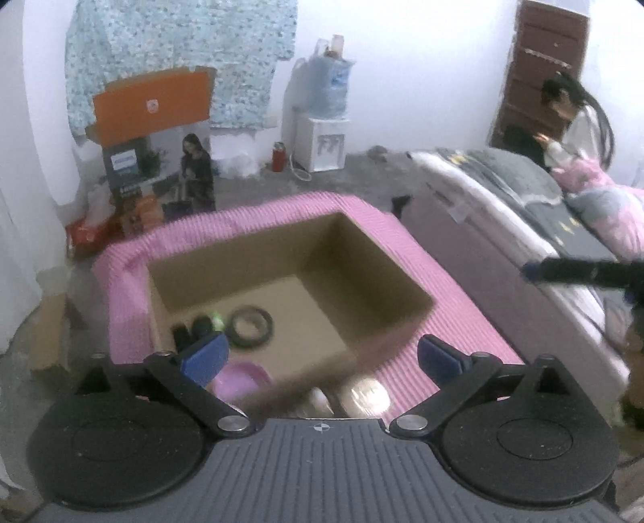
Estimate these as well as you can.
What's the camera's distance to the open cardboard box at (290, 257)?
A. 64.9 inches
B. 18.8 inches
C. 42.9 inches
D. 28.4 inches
B. 18.8 inches
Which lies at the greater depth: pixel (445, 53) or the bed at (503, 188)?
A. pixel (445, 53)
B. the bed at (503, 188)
A. pixel (445, 53)
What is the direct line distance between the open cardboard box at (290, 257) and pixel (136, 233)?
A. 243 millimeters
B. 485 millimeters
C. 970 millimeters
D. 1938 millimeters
C. 970 millimeters
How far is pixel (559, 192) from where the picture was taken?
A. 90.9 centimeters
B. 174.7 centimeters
A. 90.9 centimeters
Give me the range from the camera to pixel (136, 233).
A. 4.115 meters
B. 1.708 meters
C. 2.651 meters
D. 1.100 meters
D. 1.100 meters
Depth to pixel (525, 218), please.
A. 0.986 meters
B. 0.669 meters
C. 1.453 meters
B. 0.669 meters
